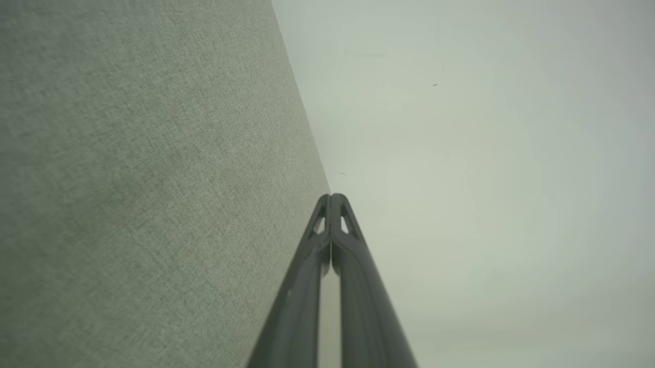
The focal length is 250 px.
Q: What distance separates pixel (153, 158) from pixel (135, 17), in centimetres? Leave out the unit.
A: 8.8
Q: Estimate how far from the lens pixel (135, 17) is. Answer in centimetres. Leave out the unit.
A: 14.2
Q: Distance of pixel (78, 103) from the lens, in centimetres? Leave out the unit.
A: 11.1
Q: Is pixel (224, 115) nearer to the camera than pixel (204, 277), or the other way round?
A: pixel (204, 277)
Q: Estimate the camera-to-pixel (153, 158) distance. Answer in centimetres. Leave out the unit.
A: 14.5
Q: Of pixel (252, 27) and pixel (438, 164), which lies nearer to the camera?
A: pixel (252, 27)
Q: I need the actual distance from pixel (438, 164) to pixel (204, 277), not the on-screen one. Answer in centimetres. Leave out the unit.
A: 55.9
